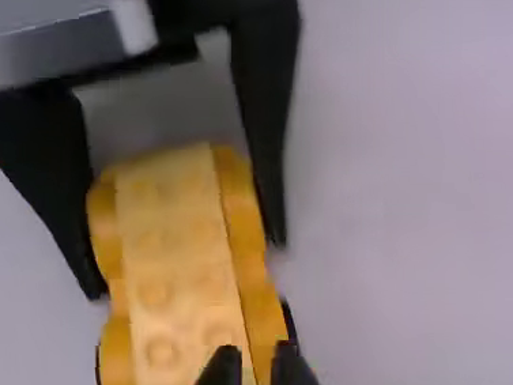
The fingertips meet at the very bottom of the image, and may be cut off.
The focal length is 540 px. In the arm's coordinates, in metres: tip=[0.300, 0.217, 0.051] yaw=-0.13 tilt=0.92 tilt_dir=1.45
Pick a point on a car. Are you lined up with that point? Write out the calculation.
Car: at (173, 268)
Spot straight below the gripper: (258, 373)
Error right in the picture ≈ -0.026 m
Error up in the picture ≈ 0.035 m
Picture right, in the arm's axes = (cos(yaw), sin(yaw)) = (cos(-0.13), sin(-0.13)) = (0.992, -0.130)
Picture up, in the arm's axes = (-sin(yaw), cos(yaw)) = (0.130, 0.992)
Move = error right × picture right + error up × picture up = -0.026 × (0.992, -0.130) + 0.035 × (0.130, 0.992) = (-0.021, 0.038) m
Target = tip + move = (0.300, 0.217) + (-0.021, 0.038) = (0.279, 0.255) m
Distance to move = √((-0.021)² + 0.038²) = 0.043 m
Lined up (within 0.02 m)? 0.043 ≥ 0.02, so no
